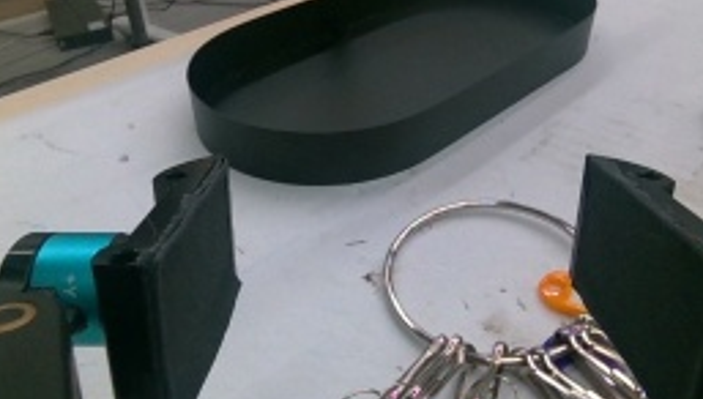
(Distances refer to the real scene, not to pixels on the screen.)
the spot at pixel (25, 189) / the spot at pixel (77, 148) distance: 0.039 m.
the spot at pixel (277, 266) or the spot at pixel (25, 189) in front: The spot at pixel (277, 266).
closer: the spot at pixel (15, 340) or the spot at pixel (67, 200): The spot at pixel (15, 340).
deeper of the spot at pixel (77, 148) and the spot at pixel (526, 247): The spot at pixel (77, 148).
